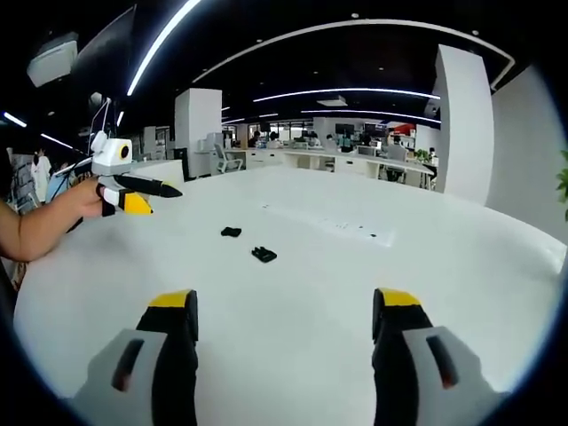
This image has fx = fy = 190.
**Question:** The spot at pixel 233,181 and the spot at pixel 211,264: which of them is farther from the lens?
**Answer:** The spot at pixel 233,181

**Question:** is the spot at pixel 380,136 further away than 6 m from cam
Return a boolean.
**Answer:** False

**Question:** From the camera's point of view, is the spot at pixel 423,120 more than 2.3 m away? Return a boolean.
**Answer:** True

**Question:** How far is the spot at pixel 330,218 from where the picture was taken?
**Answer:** Around 0.340 m

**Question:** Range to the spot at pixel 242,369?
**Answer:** Around 0.093 m

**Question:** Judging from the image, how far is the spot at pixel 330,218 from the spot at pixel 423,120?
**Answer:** Around 6.200 m

